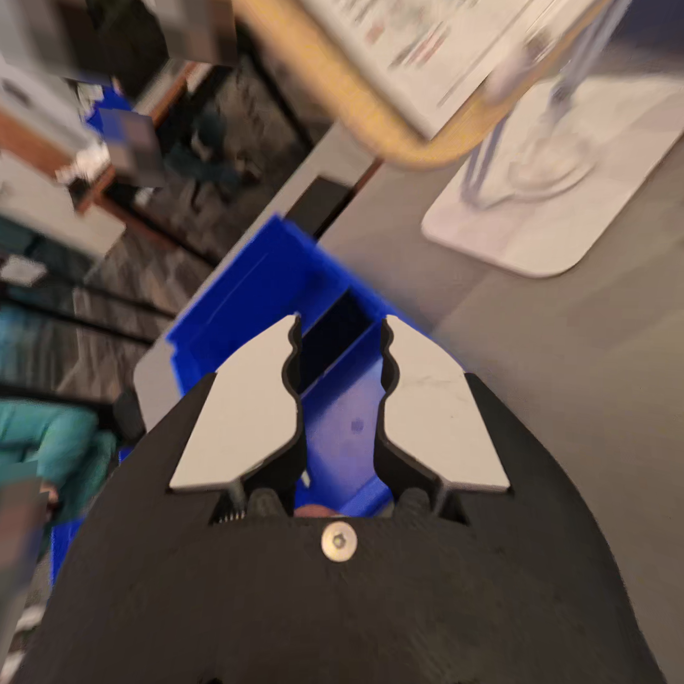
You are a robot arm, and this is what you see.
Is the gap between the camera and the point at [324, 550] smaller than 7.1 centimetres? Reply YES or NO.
YES

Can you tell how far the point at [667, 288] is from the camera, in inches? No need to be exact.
I'd say 9 inches.

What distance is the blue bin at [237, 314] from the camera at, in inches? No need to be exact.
About 15 inches.

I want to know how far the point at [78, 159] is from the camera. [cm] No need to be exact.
124 centimetres, roughly.

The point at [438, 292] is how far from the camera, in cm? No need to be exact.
Roughly 31 centimetres.

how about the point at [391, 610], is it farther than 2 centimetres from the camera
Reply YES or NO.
YES

